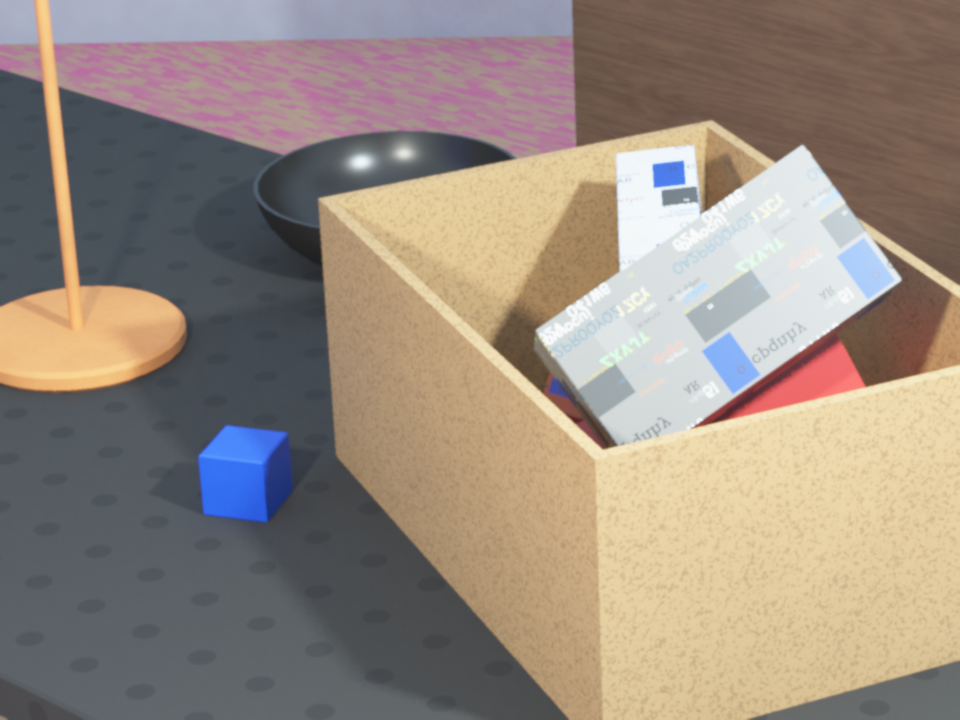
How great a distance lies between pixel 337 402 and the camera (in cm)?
180.9

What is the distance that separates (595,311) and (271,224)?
544mm

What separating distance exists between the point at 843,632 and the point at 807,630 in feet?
0.07

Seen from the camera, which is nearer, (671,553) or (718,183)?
(671,553)

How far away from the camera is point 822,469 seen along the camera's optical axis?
1.50 m

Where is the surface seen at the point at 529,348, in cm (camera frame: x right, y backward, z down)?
(3.1, -185.2, -0.7)

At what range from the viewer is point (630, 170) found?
1758 mm

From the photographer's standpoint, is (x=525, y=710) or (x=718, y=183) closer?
(x=525, y=710)

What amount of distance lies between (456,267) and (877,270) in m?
0.33

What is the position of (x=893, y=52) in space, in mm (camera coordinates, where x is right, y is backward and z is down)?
(356, -2578, -265)

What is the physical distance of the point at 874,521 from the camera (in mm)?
1528

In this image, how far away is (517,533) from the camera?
1.56 m

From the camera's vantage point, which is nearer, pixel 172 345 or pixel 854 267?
pixel 854 267

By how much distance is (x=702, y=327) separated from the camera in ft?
5.10

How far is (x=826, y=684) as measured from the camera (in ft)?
5.11

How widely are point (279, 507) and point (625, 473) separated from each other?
375 mm

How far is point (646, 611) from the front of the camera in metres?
1.49
